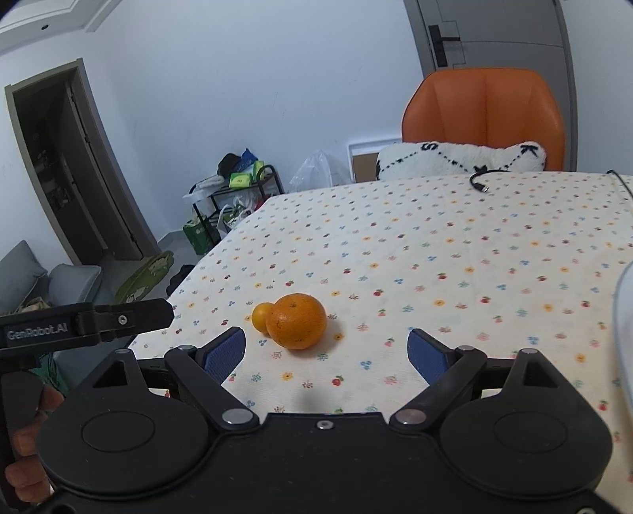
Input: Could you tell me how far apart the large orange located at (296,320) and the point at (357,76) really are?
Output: 1.6 m
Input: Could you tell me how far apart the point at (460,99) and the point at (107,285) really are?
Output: 1.7 m
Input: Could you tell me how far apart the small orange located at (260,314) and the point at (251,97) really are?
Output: 1.8 m
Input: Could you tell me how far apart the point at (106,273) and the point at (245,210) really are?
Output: 2.2 m
